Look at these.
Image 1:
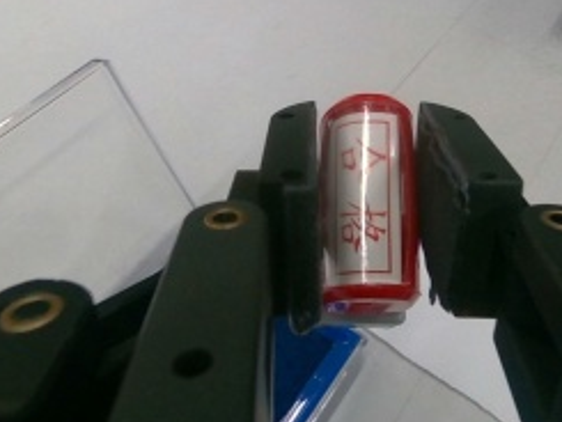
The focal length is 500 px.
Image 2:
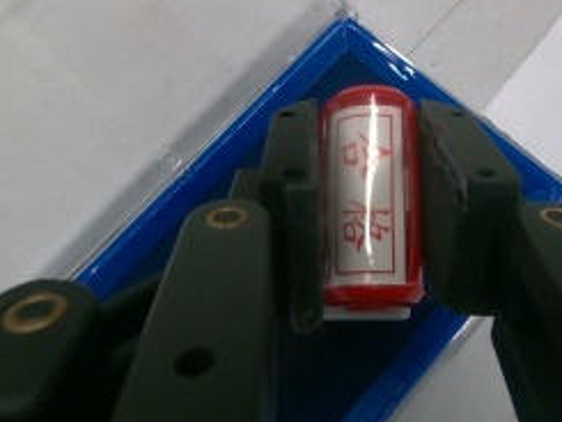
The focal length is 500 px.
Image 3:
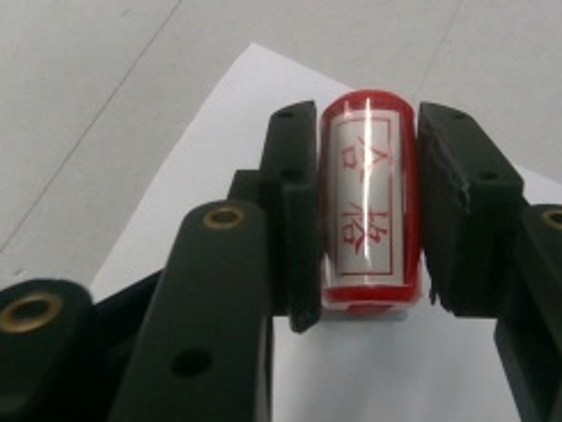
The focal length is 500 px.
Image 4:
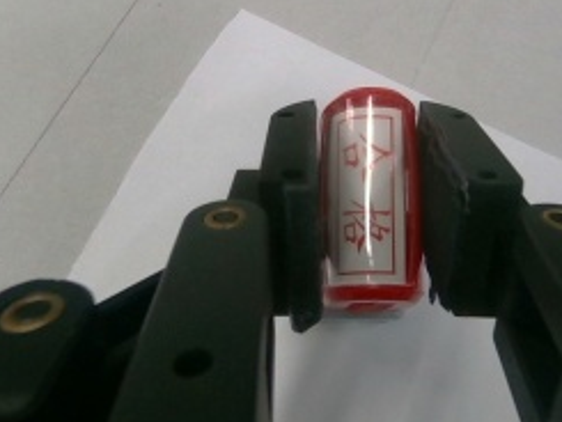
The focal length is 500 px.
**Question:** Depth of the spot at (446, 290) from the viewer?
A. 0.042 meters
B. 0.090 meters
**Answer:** B

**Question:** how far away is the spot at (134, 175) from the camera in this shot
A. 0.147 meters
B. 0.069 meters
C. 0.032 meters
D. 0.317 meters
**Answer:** A

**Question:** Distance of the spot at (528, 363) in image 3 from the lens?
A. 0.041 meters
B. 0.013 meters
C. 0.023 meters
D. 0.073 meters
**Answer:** D

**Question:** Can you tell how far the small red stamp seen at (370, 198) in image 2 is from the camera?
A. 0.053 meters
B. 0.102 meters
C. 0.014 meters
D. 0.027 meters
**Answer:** B

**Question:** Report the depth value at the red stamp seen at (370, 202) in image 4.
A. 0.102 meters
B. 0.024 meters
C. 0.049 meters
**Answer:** A

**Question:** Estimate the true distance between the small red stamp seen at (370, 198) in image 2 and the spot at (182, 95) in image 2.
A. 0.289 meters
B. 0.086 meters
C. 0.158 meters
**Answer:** B

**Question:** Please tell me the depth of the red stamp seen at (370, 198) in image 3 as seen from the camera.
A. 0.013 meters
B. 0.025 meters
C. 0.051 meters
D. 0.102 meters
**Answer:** D

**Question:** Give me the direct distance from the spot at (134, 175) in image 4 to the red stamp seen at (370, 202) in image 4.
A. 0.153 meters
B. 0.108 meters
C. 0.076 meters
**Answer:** C

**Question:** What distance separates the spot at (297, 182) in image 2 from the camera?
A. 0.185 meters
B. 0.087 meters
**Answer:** B

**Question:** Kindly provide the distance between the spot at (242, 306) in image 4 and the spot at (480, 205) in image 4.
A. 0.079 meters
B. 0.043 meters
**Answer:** B

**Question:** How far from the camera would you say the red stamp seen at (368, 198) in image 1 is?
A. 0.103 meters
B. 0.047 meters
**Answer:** A

